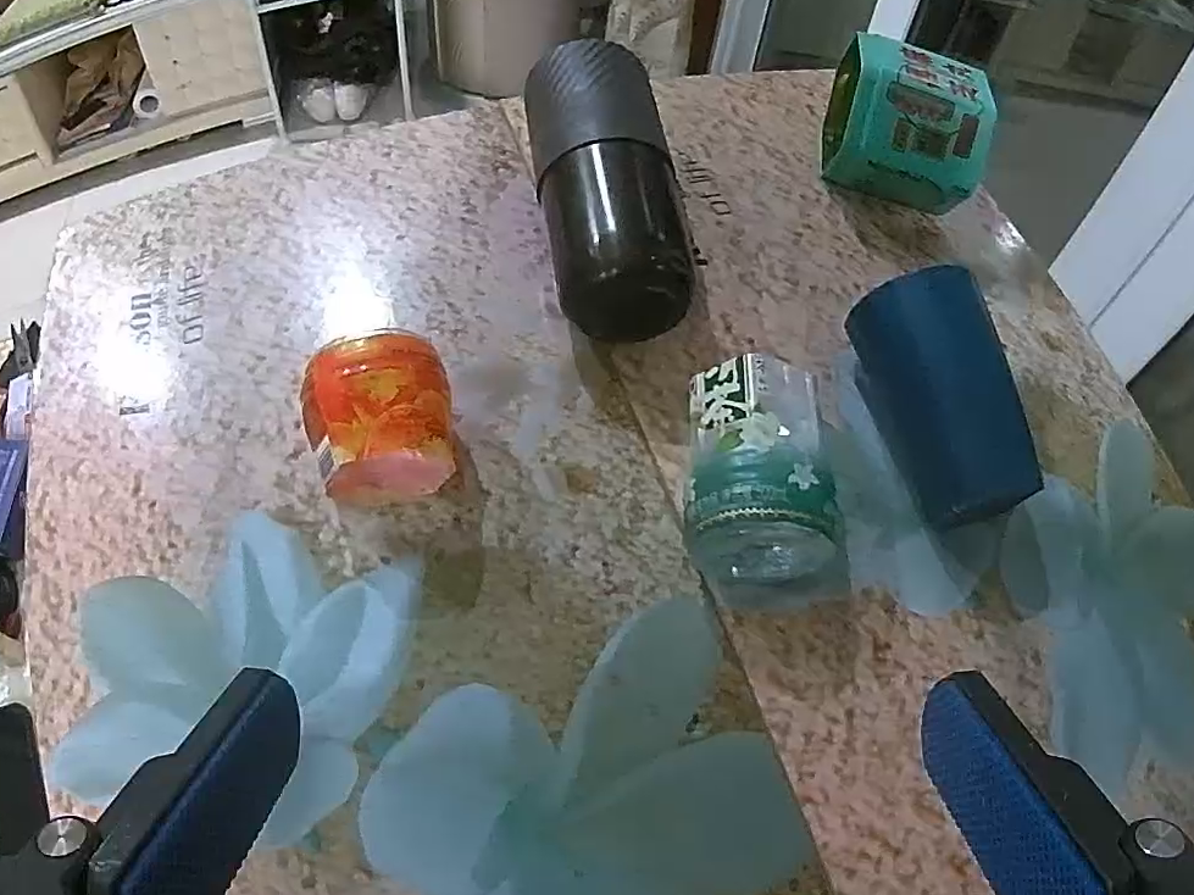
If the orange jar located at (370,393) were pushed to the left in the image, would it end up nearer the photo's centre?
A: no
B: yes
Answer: A
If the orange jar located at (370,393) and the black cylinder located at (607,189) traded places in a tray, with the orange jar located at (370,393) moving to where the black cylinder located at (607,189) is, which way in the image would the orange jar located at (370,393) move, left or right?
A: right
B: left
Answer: A
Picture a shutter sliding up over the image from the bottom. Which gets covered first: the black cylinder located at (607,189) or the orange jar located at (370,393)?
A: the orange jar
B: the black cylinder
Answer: A
